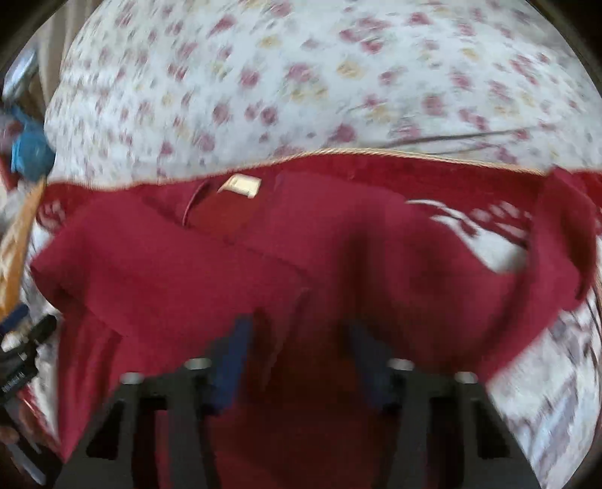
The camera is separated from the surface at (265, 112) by 24cm.
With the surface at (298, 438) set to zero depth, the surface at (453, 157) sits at 13cm.
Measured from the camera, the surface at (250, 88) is 22cm away.
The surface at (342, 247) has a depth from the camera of 15cm.
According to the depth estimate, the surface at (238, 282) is 15cm from the camera.
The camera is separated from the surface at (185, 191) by 24cm.
